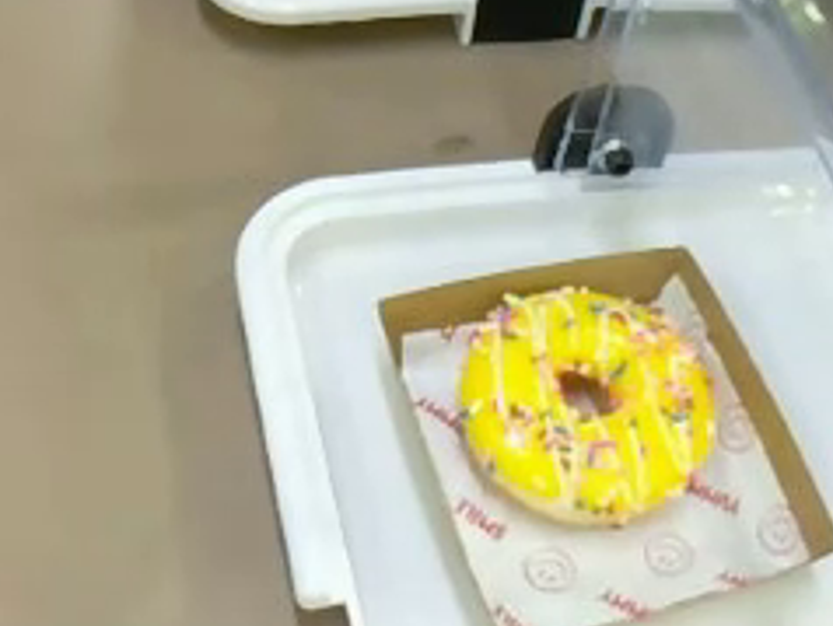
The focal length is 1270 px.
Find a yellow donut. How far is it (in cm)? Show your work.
Position in the image: (589, 407)
Opposite edges: (460, 405), (712, 405)
Size in the image = 712 − 460 = 252 px
Real size ≈ 9.2 cm
Depth = focal length × real size / size in the image = 1270 × 9.2 / 252 = 46.4 cm
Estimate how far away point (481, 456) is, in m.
0.439
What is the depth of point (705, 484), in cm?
46.2
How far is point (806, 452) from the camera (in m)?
0.488
